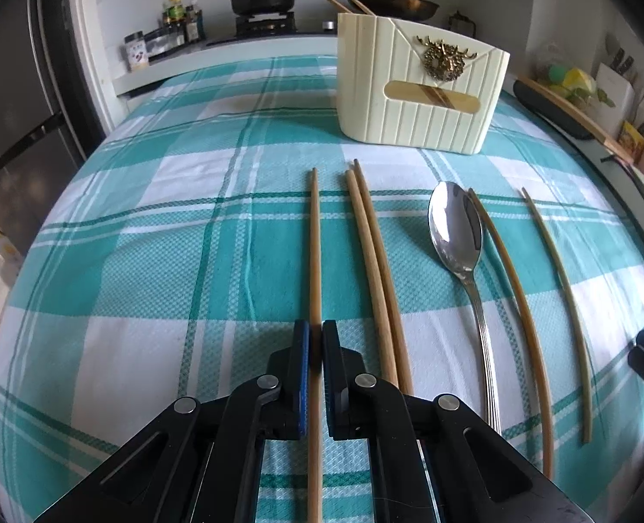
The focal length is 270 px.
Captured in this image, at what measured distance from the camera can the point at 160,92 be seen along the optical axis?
0.402 meters

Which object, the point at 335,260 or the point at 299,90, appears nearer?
the point at 335,260

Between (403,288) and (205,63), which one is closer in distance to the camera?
(403,288)

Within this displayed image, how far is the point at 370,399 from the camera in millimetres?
67

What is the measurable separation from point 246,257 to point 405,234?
101 millimetres

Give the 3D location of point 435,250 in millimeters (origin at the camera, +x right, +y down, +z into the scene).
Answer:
(72, -7, 160)

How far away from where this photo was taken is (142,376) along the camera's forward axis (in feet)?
0.347

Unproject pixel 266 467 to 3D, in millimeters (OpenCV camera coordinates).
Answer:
(-23, 88, 87)

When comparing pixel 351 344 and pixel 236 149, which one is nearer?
pixel 351 344

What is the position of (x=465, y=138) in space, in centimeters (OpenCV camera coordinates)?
(14.6, -12.4, 22.3)

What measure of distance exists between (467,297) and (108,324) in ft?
0.707

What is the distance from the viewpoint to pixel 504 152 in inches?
10.16

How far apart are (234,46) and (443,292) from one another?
0.653 meters

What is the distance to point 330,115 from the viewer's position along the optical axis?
0.276 m

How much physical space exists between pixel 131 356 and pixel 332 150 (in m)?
0.220

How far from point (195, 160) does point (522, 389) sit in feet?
0.994

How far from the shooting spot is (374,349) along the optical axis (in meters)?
0.123

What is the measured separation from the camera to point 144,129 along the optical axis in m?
0.280

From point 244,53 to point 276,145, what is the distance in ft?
1.504

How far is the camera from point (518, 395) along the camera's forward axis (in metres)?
0.102

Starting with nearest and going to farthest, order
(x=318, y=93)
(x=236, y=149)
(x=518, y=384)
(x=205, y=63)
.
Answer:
1. (x=518, y=384)
2. (x=236, y=149)
3. (x=318, y=93)
4. (x=205, y=63)

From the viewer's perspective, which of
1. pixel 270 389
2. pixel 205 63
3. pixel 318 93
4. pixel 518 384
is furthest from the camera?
pixel 205 63

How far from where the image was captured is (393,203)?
0.184 meters
